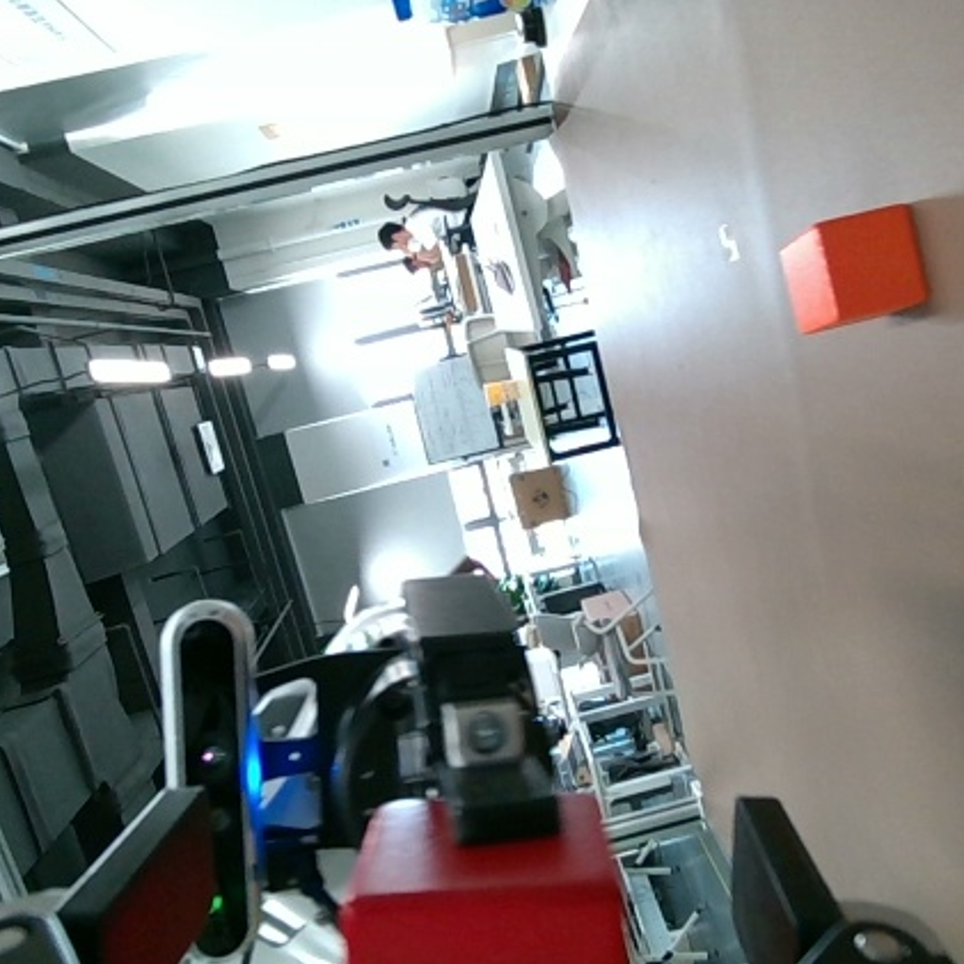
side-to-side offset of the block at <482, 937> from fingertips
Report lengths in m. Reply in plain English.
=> Roughly 0.001 m to the right.
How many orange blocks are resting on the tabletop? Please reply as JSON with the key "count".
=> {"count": 1}
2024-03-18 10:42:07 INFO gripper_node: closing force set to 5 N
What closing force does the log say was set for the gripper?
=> The log says the closing force was set to 5 N.
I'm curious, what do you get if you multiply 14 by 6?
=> Multiplying 14 by 6 gives 84.
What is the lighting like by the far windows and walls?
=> Very bright and overexposed
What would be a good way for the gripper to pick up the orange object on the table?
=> Open the jaws wider than the object, line them up with two opposite sides, and close gently before lifting.
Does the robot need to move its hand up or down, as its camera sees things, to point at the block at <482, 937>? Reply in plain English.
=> Down, toward the block at <482, 937>.
